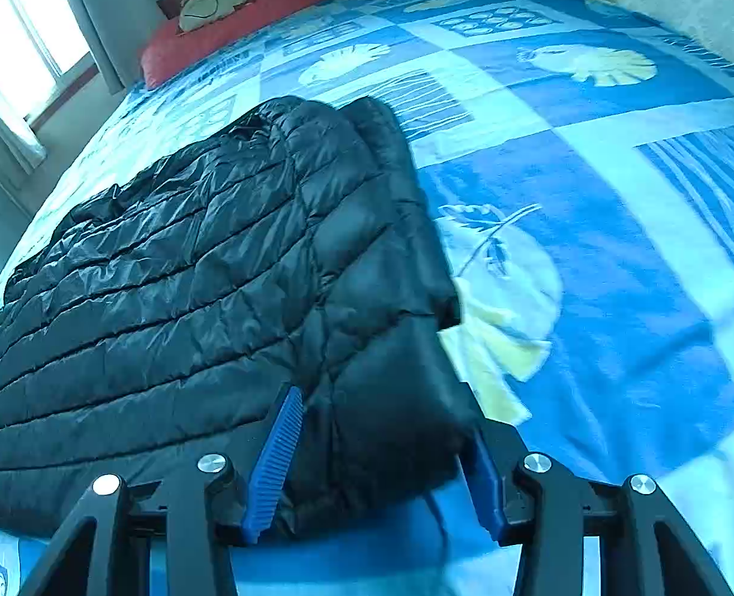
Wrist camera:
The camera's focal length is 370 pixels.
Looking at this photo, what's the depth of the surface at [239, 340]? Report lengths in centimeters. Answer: 16.6 centimeters.
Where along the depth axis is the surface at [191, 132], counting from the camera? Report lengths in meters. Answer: 0.474 meters.
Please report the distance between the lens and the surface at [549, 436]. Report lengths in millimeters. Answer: 126 millimeters.
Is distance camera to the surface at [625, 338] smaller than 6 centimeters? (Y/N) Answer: N.
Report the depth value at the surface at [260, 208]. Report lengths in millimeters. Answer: 200 millimeters.
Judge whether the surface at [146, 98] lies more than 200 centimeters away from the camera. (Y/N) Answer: N.
